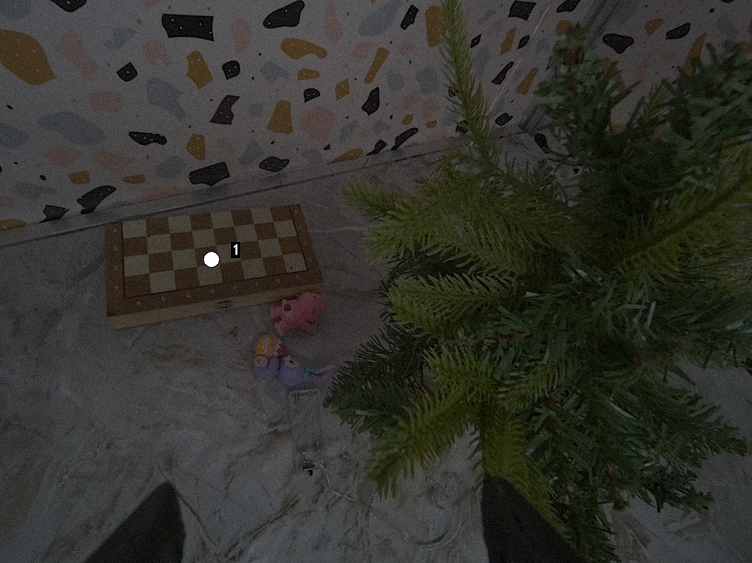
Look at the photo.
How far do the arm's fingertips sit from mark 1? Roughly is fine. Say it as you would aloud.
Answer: Forty-one centimetres.
